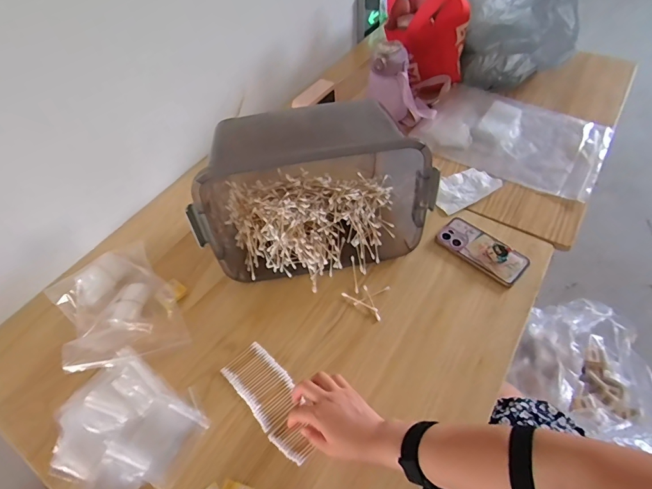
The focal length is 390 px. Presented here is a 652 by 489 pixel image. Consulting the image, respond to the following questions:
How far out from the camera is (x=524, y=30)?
103.7 cm

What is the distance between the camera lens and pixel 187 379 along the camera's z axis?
2.026 ft

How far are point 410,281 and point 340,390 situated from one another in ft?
0.875

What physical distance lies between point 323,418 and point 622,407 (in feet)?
2.967

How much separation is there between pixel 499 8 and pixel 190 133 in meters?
0.853

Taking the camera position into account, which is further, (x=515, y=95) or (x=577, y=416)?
(x=515, y=95)

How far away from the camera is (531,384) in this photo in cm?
106.0

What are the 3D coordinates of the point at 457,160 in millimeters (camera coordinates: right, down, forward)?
(313, -200, 925)

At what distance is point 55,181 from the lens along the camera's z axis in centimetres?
70.4

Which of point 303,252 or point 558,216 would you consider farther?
point 558,216

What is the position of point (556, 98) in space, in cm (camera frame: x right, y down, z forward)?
(69.1, -43.8, 117.0)

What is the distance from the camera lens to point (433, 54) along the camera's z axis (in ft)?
3.500

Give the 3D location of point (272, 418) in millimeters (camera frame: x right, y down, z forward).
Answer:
(-79, 258, 579)

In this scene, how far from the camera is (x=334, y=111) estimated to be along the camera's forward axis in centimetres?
68.7

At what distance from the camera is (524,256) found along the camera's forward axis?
0.737 metres

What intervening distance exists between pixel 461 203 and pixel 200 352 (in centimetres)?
59.2

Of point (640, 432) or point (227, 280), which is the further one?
point (640, 432)

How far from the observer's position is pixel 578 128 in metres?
0.992

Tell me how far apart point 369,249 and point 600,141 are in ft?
2.183

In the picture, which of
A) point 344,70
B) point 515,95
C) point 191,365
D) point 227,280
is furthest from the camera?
point 344,70

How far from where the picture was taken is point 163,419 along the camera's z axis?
573 mm

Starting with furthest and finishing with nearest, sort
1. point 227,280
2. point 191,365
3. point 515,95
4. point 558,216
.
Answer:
1. point 515,95
2. point 558,216
3. point 227,280
4. point 191,365

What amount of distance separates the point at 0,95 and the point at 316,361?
68.4 cm
